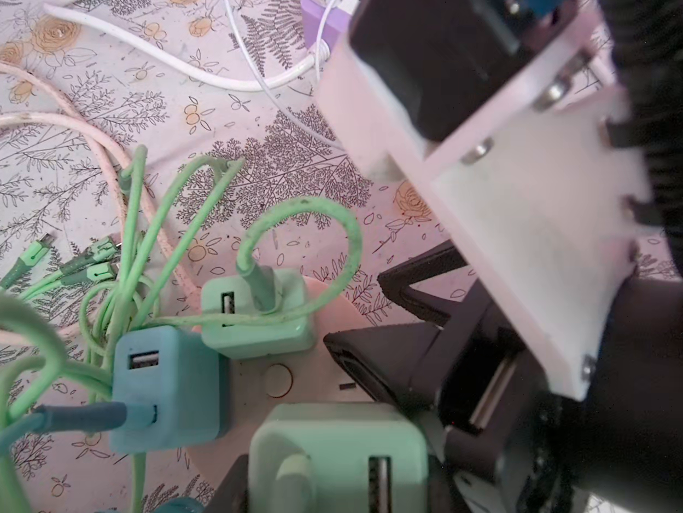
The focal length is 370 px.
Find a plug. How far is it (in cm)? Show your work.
Position in the image: (337, 459)
Endpoints: (248, 489), (426, 489)
Span in pixels = 426 − 248 = 178 px
True span ≈ 3.9 cm
Distance = focal length × true span / span in pixels = 370 × 3.9 / 178 = 8.1 cm
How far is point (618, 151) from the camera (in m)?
0.07
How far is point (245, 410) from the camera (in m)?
0.16
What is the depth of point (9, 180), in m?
0.25
